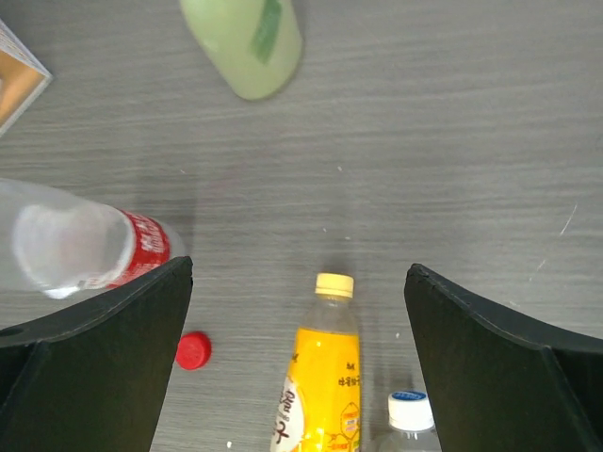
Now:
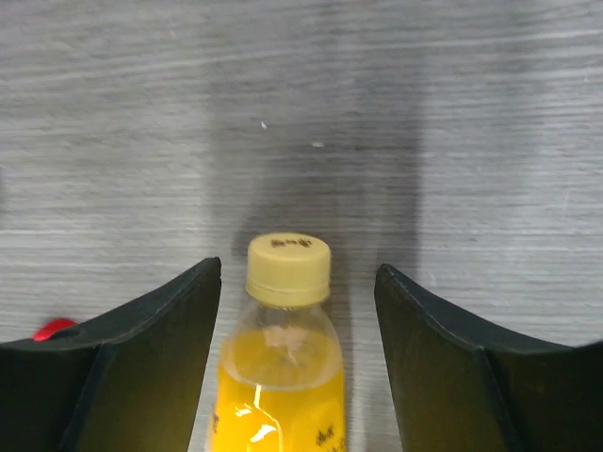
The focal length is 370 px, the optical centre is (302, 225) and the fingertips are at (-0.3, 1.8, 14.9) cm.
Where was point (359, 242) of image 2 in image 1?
[365, 283]
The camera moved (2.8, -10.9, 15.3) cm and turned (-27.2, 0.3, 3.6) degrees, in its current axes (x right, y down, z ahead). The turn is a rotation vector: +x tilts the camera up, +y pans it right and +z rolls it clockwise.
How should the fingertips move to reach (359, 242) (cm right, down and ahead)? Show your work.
In image 1: (365, 283)
Lens distortion: small
With the camera's turn undone = (365, 283) rotated by (27.2, -0.3, -3.6) degrees = (364, 99)
Shift in y = 99 − 242 = -143 px
Pixels from centre = 99 − 225 = -126 px
Depth = (focal length × move down − pixels from centre × move ahead) / shift = (370 × (-10.9) − (-126) × 15.3) / (-143) = (-4033 − (-1927.8)) / (-143) = -2105.2 / (-143) = 14.7 cm
Right of the camera = (x − centre x) × depth / focal length = (359 − 302) × 14.7 / 370 = 2.3 cm
Down from the camera = (y − centre y) × depth / focal length = (242 − 225) × 14.7 / 370 = 0.7 cm
From the fingertips = (right, down, depth) − fingertips = (2.3, 0.7, 14.7) − (-0.3, 1.8, 14.9) = (2.6, -1.1, -0.2) cm
Between the fingers? maybe
